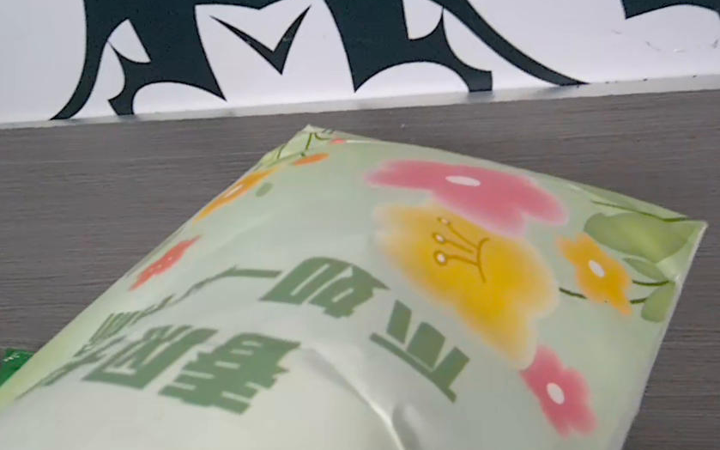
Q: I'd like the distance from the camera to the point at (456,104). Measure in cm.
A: Its depth is about 47.5 cm.
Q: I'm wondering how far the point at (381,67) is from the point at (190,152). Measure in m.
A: approx 0.174 m
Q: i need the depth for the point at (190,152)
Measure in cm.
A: Depth: 51.6 cm.
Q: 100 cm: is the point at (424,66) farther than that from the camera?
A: nope
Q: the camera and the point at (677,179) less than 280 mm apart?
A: nope
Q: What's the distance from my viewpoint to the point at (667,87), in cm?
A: Depth: 45.6 cm.
